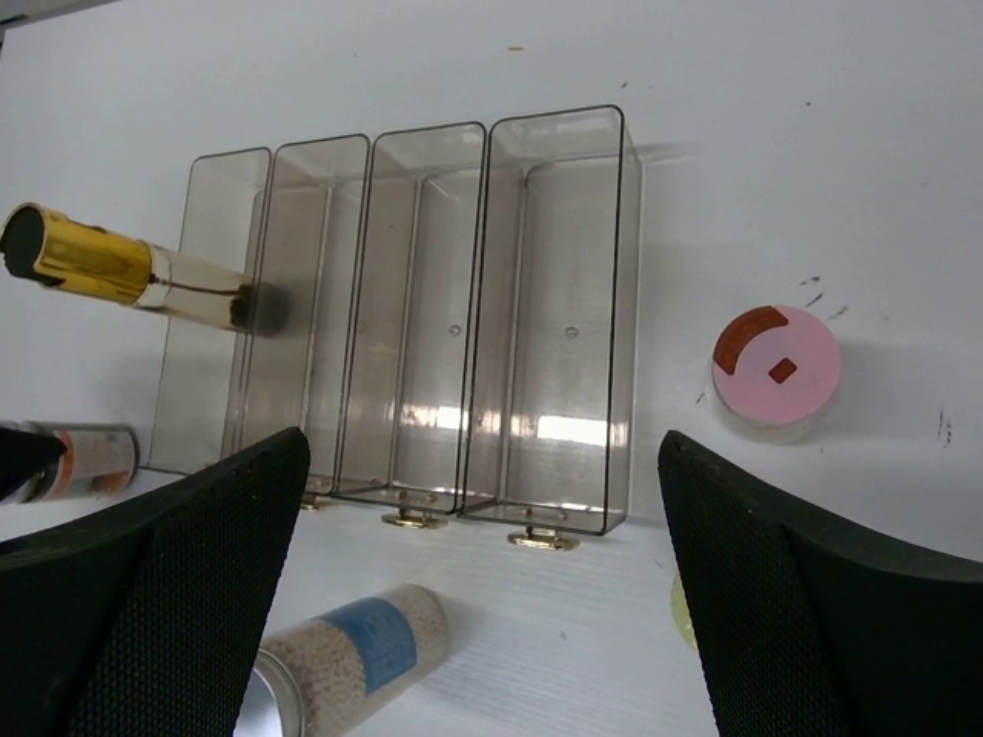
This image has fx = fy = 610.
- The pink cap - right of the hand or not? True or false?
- true
